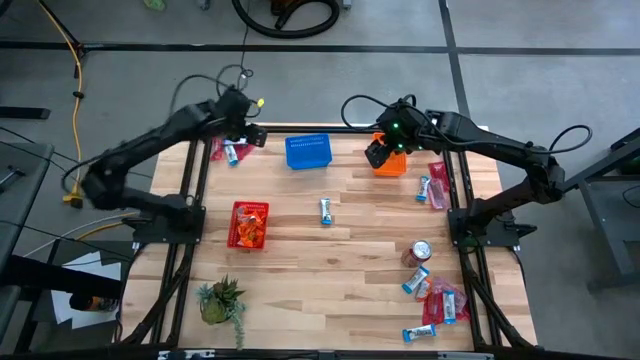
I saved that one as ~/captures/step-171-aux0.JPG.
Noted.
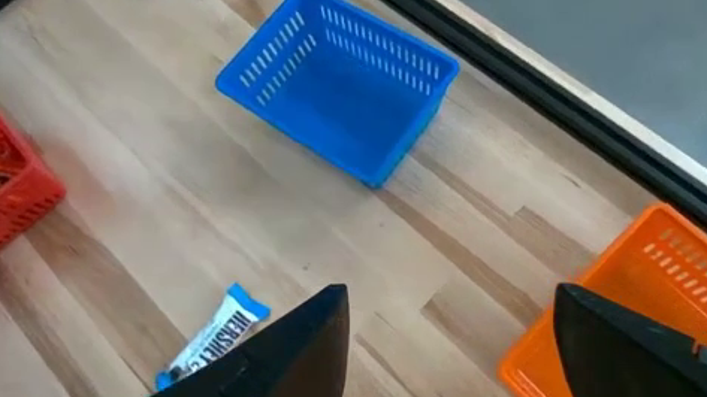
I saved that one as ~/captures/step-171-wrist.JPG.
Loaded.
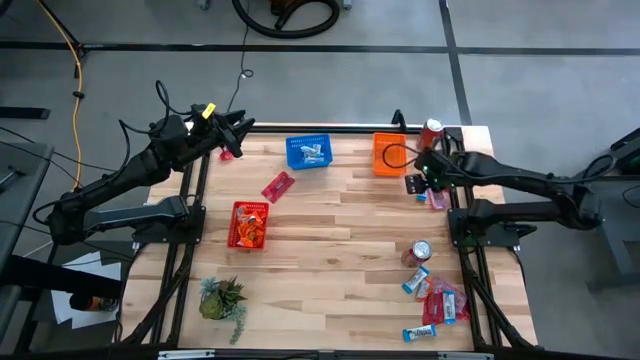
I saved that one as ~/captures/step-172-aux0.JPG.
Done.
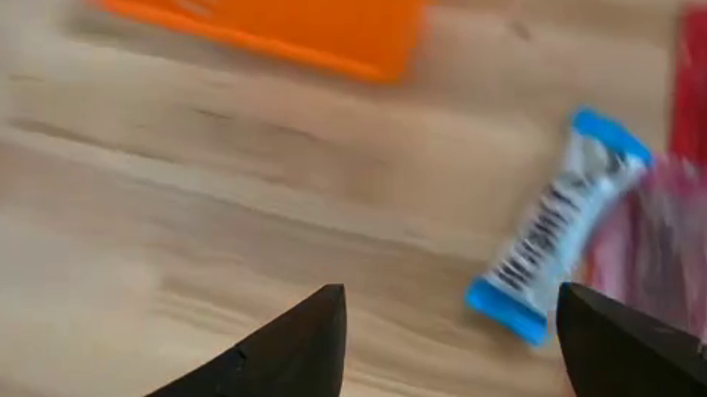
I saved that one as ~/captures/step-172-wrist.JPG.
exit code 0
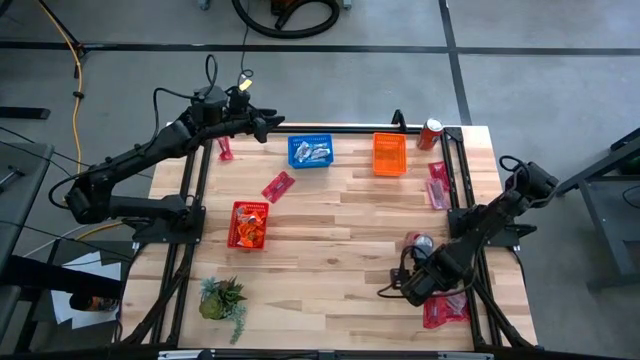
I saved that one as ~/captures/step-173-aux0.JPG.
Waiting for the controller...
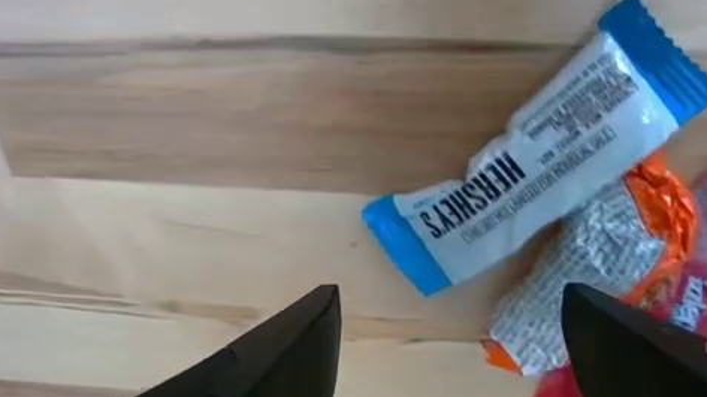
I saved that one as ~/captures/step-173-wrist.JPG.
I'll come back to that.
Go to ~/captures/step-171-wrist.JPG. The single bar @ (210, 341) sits 293 mm from the gripper's fingertips.
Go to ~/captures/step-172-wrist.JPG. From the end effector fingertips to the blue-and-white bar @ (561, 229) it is 93 mm.
